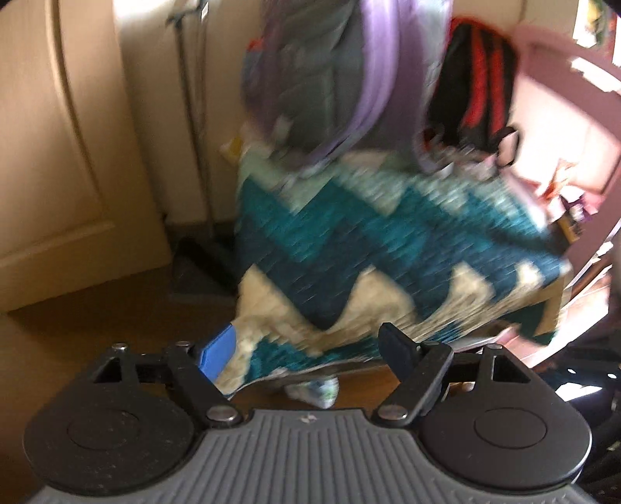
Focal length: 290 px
Depth ordering question: pixel (272,309) in front of the small pale scrap at (314,390) relative to the camera? Reply YES or NO.
YES
From the camera's point of view, is pixel (310,18) or pixel (484,223) farther away?
pixel (484,223)
Find how much deeper pixel (460,259) is than pixel (118,358) in this image. Roughly is fine.
32 cm
Could you estimate how far pixel (364,119) is from the camera? Roughly is fine.
41 cm
What's the camera's distance to pixel (484,375)? Roughly is fine.
7 cm
how far away is the small pale scrap at (314,390) from pixel (272,309)
Roughly is fine.
36 cm
How far is it from pixel (484,223) over to pixel (364,119)? Roughly is fine.
29 cm
Give me the direct distance from pixel (310,18) to pixel (460,259). Roughly is fine.
43 cm
